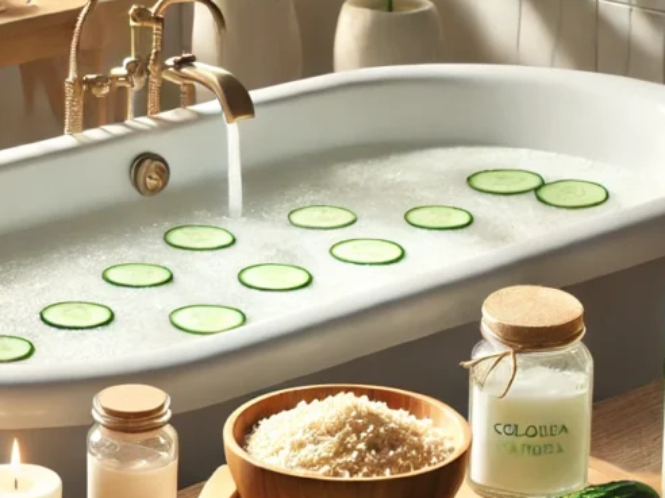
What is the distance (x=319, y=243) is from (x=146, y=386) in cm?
130

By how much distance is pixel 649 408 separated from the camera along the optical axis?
2482 mm

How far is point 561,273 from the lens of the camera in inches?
110

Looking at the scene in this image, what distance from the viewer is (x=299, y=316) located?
249cm

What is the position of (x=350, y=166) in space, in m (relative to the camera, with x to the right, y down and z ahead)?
(0.03, -0.15, 3.60)

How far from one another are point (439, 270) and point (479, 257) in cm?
8

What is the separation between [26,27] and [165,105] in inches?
23.6

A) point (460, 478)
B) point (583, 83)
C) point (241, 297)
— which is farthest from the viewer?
point (583, 83)

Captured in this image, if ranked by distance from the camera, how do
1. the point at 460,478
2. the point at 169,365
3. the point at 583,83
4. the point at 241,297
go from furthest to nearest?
the point at 583,83 → the point at 241,297 → the point at 169,365 → the point at 460,478

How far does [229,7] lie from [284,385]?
63.5 inches

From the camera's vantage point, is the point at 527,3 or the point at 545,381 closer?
the point at 545,381

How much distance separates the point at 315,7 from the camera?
14.7 ft

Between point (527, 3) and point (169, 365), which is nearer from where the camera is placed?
point (169, 365)

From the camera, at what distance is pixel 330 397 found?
196cm

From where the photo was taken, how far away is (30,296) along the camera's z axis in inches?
118

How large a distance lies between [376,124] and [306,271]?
57 cm

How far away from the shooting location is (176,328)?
2.94m

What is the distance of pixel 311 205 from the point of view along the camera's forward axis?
11.3ft

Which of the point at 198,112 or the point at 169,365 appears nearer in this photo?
the point at 169,365

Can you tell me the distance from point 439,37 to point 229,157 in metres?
0.76

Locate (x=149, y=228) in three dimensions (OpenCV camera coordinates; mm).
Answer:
(-298, -33, 3272)

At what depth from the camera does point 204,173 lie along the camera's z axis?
3.41 meters

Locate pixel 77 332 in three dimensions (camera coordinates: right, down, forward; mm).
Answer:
(-369, 121, 2904)
